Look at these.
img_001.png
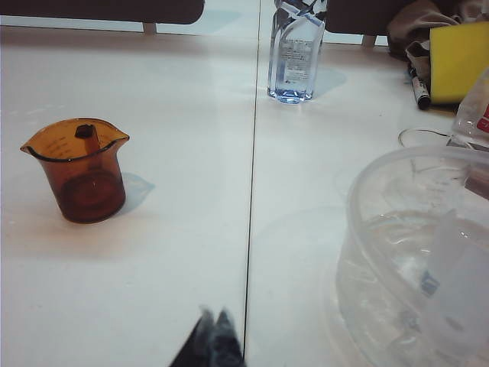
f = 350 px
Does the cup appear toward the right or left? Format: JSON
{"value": "left"}

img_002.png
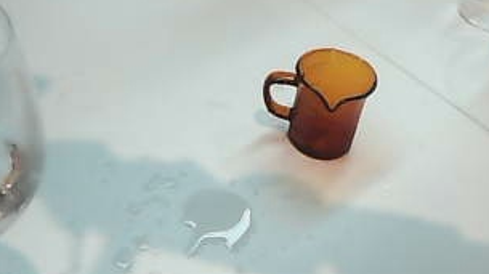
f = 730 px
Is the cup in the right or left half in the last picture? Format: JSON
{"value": "right"}

